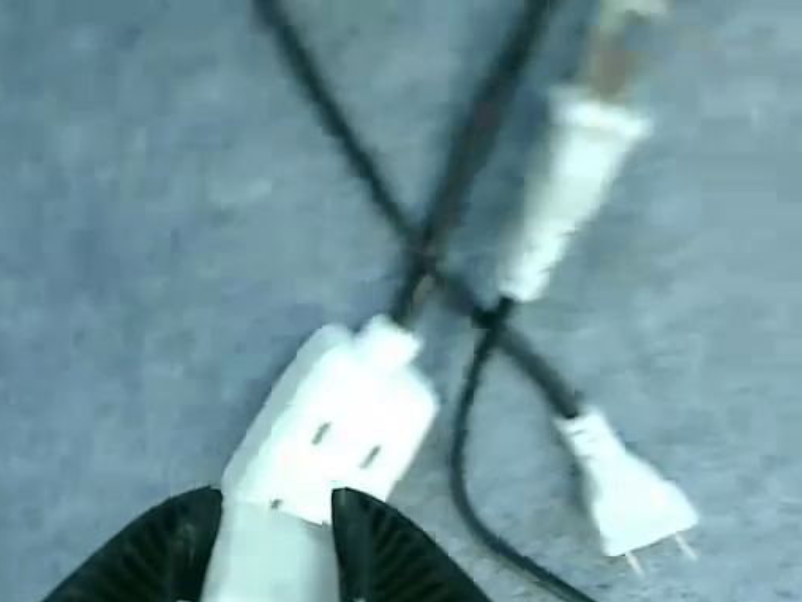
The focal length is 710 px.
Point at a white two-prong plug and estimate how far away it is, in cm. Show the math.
Location: (635, 506)
Edge pixels: (584, 505), (660, 474)
Span in the image = √((660 - 584)² + (505 - 474)²) = 82 px
Physical span ≈ 2.0 cm
Distance from the camera = focal length · physical span / span in the image = 710 · 2.0 / 82 = 17.3 cm
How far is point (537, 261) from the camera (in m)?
0.154
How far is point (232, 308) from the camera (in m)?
0.162
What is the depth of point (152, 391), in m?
0.173
